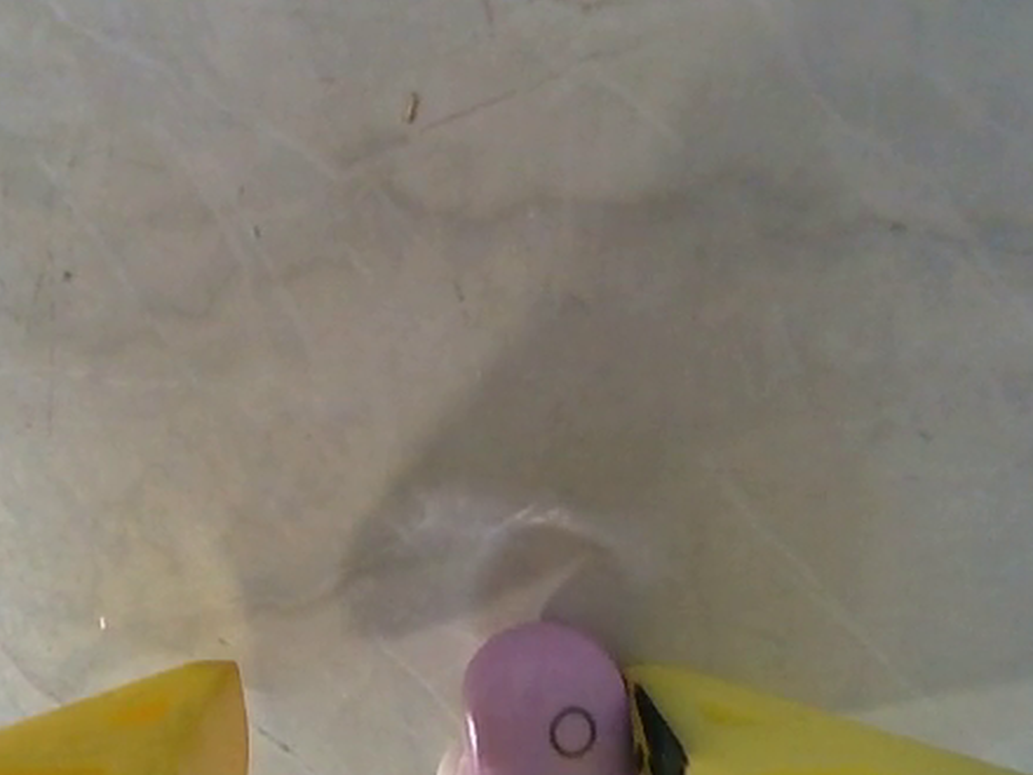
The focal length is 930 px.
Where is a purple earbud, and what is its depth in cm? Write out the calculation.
Pixel: (545, 743)
Edges: (466, 728), (631, 765)
Apparent size = √((631 − 466)² + (765 − 728)²) = 169 px
True size ≈ 1.6 cm
Depth = focal length × true size ÷ apparent size = 930 × 1.6 ÷ 169 = 8.8 cm
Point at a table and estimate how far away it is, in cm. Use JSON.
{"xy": [383, 149], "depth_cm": 7.1}
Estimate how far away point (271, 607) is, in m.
0.09
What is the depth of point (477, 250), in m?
0.07
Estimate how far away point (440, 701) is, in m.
0.10
